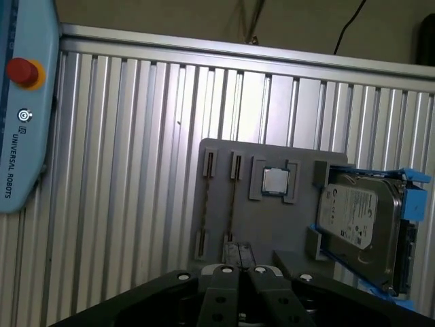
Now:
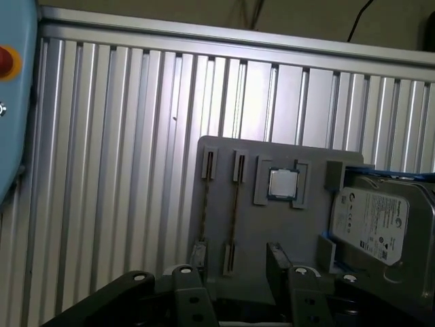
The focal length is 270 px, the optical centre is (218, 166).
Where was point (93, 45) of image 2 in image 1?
[106, 57]
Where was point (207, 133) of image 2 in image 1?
[208, 136]
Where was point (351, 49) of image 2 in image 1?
[337, 61]
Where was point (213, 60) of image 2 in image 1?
[213, 70]
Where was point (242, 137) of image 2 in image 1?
[239, 139]
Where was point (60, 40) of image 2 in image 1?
[77, 53]
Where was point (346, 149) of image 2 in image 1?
[333, 149]
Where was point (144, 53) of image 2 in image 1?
[151, 64]
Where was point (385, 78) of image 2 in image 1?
[367, 87]
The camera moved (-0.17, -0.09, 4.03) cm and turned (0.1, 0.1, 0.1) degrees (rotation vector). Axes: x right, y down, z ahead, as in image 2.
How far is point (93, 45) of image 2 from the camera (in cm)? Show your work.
Same point in image 1: (106, 57)
Lens distortion: small
Without the rotation = (106, 57) rotated by (-0.1, -0.1, -0.1) degrees = (105, 58)
Shift in y = 58 − 45 = 13 px
Pixels from centre = 58 − 166 = -108 px
Depth = (focal length × move down − pixels from centre × move ahead) ÷ shift = (270 × (-0.09) − (-108) × 4.03) ÷ 13 = (-24.3 − (-435.24)) ÷ 13 = 410.94 ÷ 13 = 31.6 cm
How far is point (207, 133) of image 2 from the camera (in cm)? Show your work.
Same point in image 1: (208, 136)
Lens distortion: small
Without the rotation = (208, 136) rotated by (-0.1, -0.1, -0.1) degrees = (207, 136)
Shift in y = 136 − 133 = 3 px, too small to triangulate
Depth ≈ 33.0 cm
